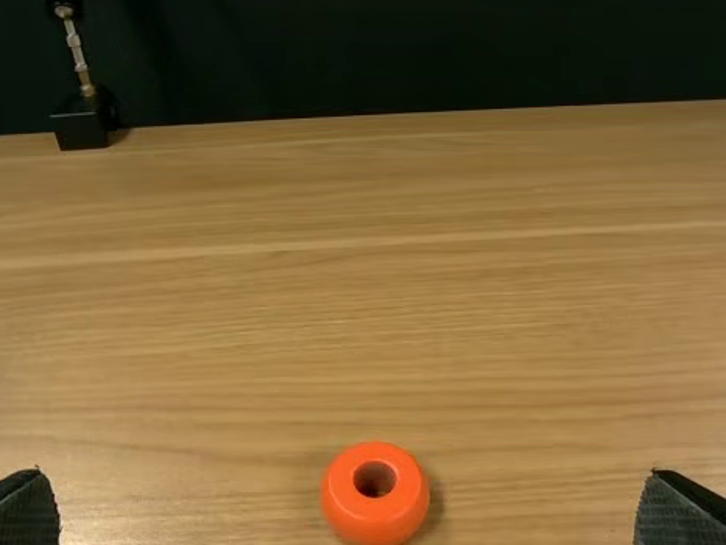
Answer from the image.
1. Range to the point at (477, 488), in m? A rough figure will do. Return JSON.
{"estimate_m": 0.26}
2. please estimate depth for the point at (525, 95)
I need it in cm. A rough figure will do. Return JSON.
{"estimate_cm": 69}
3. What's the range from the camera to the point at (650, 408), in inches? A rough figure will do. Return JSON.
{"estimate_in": 12}
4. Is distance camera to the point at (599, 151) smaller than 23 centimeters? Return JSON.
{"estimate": false}
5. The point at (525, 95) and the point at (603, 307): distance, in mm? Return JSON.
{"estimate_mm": 398}
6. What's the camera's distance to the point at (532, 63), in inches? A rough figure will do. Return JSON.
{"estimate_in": 26}
